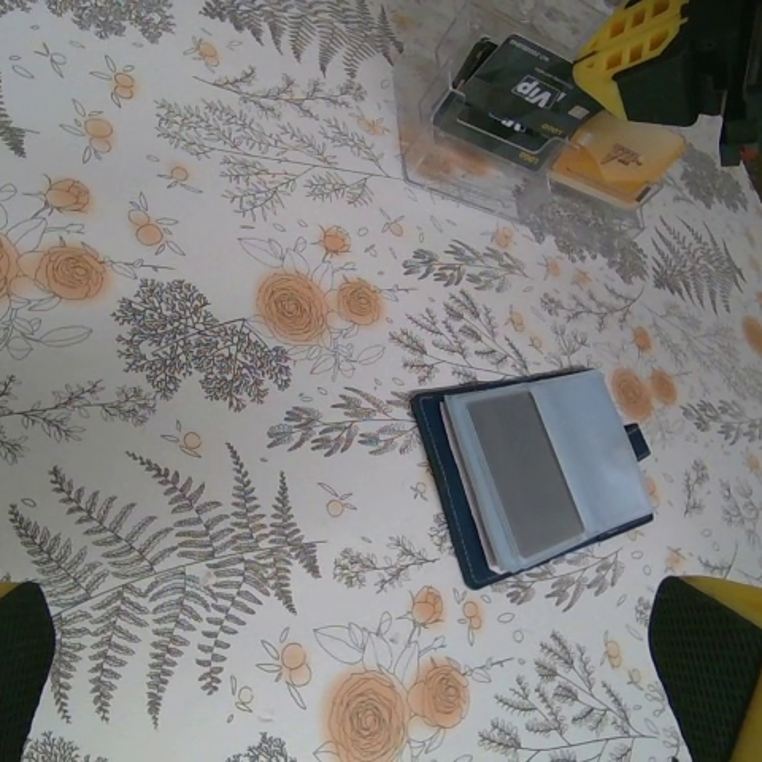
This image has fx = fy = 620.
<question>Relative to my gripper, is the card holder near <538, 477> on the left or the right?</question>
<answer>It's right for the card holder near <538, 477>.</answer>
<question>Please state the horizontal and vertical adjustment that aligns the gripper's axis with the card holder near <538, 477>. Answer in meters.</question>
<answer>Shift 0.110 m right and 0.126 m down.</answer>
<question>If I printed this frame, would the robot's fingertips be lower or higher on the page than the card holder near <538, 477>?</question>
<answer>In the frame, the robot's fingertips appear lower than the card holder near <538, 477>.</answer>
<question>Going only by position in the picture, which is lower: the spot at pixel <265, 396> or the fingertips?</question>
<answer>The fingertips are lower in the picture.</answer>
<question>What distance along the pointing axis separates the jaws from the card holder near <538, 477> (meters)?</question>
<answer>About 0.217 m along the axis.</answer>
